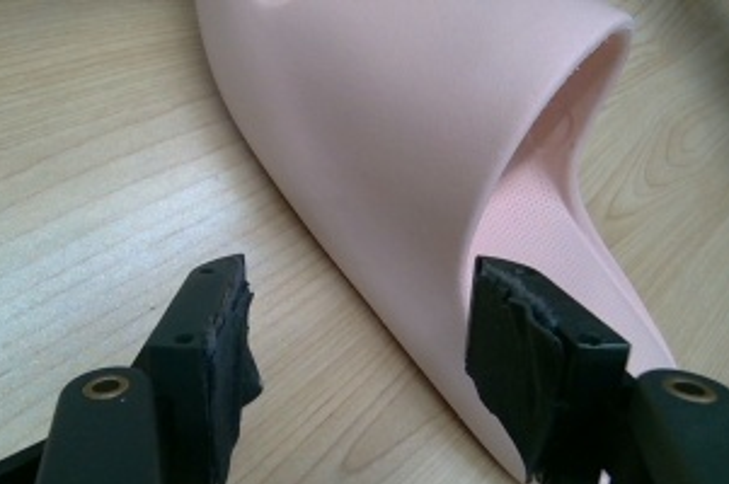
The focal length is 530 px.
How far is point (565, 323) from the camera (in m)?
0.077
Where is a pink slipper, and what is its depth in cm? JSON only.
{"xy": [412, 105], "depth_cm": 13.8}
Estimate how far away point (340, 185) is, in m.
0.155
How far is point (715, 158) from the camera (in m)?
0.315
